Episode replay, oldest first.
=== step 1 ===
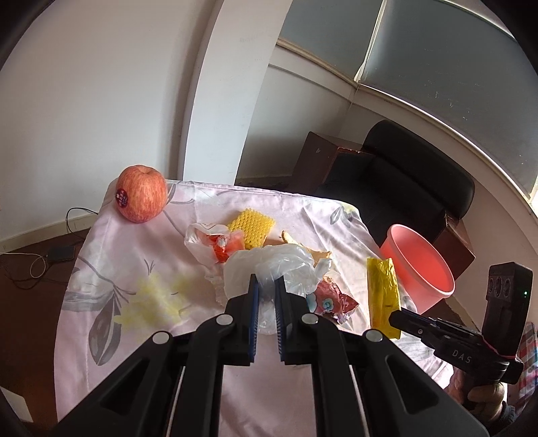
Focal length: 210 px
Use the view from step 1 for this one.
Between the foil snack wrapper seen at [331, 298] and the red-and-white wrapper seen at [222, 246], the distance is 14.1 centimeters.
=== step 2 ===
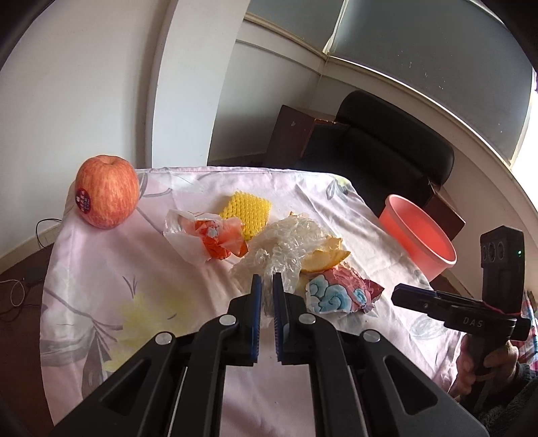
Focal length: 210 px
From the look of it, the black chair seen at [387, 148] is 99.2 centimeters from the camera.
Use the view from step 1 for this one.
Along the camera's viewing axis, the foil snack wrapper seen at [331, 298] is 21.8 centimeters out.
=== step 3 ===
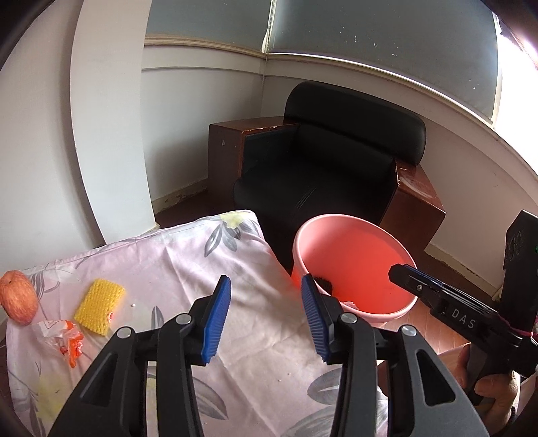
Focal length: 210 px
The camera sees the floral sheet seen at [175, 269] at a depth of 27.0 centimeters.
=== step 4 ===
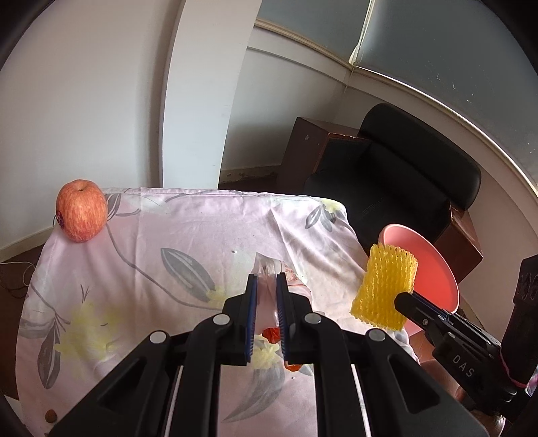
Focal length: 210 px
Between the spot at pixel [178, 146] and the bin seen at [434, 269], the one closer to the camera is the bin seen at [434, 269].
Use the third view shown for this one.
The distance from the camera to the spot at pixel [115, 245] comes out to 26.4 centimeters.
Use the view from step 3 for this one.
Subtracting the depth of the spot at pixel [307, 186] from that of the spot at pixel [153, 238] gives -51.7 centimeters.
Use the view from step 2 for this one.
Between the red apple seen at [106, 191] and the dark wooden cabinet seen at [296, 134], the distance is 80.9 centimeters.
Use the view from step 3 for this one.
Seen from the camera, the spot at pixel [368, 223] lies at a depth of 37.1 centimeters.
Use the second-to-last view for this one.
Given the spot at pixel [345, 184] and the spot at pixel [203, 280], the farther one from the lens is the spot at pixel [345, 184].
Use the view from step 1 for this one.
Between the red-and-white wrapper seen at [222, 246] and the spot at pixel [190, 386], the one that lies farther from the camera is the red-and-white wrapper seen at [222, 246].
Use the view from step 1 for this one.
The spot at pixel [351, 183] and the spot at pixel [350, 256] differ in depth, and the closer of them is the spot at pixel [350, 256].
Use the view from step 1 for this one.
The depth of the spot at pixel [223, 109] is 70.2 centimeters.
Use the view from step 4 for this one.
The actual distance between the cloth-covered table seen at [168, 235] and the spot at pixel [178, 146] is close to 59.2 centimeters.
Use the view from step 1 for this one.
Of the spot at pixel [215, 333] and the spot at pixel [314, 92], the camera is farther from the spot at pixel [314, 92].
